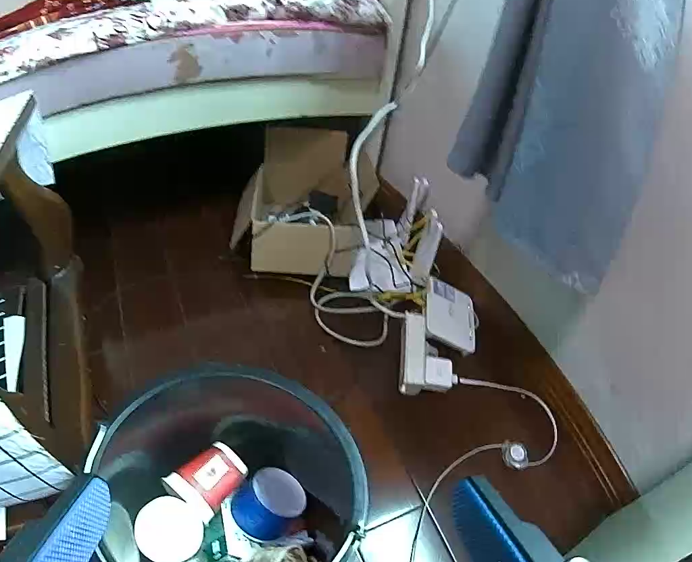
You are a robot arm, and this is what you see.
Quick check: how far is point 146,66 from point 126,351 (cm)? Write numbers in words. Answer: Fifty-two centimetres.
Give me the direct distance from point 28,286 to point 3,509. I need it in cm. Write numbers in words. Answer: Forty-four centimetres.
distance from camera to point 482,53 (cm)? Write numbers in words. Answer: Sixty-six centimetres.
